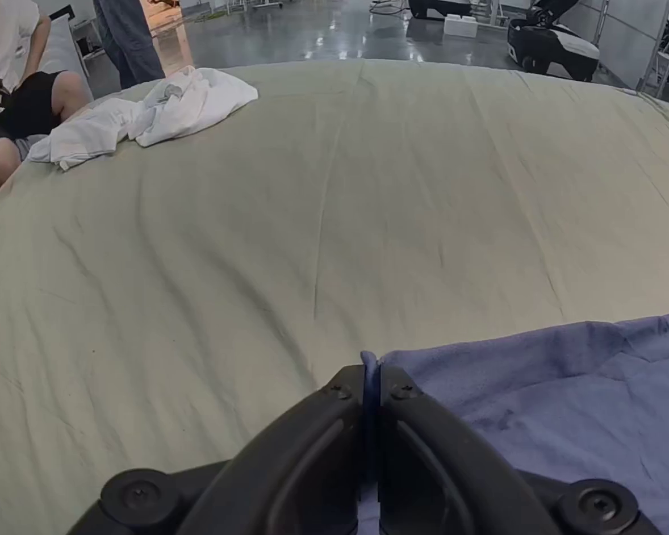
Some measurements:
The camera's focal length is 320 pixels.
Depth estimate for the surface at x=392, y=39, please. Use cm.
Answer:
226.3 centimetres
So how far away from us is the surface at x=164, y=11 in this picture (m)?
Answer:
4.532 metres
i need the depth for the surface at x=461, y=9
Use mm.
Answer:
2409 millimetres
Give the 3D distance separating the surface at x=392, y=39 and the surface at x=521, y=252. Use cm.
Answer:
279.9 centimetres
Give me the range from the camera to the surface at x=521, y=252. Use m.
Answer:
0.270 metres
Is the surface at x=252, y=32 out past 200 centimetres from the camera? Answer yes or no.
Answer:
yes
